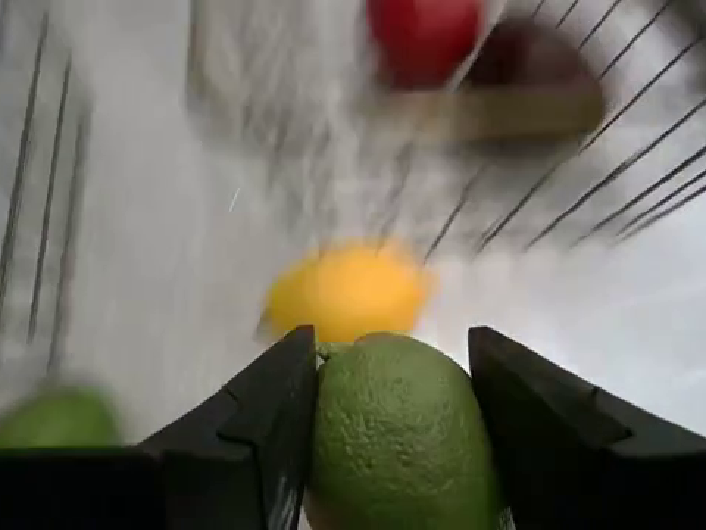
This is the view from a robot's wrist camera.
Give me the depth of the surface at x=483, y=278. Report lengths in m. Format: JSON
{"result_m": 0.248}
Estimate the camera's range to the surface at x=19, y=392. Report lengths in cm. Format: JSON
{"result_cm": 21.3}
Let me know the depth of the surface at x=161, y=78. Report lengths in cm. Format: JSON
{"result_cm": 30.6}
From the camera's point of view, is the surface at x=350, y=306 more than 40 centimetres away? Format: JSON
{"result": false}
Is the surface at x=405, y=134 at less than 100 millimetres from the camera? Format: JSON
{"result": false}
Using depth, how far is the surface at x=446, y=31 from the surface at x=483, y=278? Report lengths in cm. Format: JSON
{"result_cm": 13.1}
